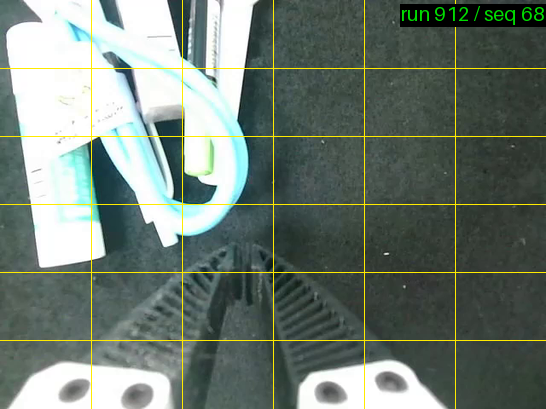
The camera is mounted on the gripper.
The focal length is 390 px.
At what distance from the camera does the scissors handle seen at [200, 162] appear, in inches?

~5.6 inches

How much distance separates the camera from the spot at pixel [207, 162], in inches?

~5.6 inches

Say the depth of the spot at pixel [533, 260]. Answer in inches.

~6.4 inches

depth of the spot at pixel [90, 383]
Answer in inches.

~2.9 inches

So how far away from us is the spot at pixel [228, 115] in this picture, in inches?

~5.4 inches

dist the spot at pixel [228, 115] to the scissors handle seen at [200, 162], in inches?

~0.8 inches

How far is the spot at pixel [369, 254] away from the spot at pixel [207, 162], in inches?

~3.1 inches

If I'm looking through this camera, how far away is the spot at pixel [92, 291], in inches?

~6.2 inches

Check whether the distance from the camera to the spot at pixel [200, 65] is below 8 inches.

yes

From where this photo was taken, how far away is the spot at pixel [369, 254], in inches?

~6.4 inches

